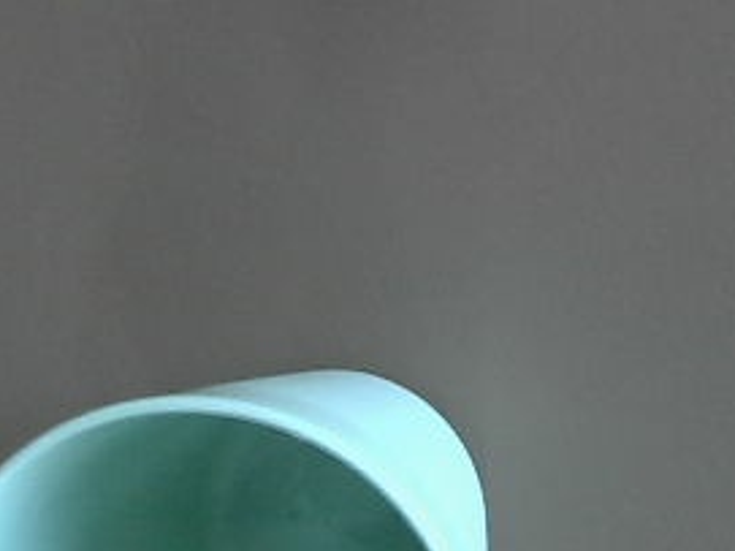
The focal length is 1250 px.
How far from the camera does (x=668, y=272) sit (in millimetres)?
234

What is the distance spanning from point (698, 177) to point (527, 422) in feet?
0.187

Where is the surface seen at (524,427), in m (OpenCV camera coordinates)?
(0.030, 0.029, 0.243)

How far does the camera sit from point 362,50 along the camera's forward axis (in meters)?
0.243

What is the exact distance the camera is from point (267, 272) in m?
0.251

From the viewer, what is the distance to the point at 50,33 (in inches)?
10.11

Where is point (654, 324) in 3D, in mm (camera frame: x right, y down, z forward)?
(54, 9, 235)

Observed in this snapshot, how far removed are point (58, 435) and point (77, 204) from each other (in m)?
0.090

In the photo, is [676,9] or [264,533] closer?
[676,9]

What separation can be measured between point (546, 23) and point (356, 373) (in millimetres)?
77

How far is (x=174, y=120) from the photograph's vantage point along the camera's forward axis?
0.253 metres

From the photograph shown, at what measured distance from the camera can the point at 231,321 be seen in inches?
9.99

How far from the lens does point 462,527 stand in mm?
212

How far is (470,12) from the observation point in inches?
9.35

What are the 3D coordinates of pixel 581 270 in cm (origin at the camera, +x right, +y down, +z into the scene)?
(4.1, -0.1, 23.7)

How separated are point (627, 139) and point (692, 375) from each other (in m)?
0.046

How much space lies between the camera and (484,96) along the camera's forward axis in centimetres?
23.8
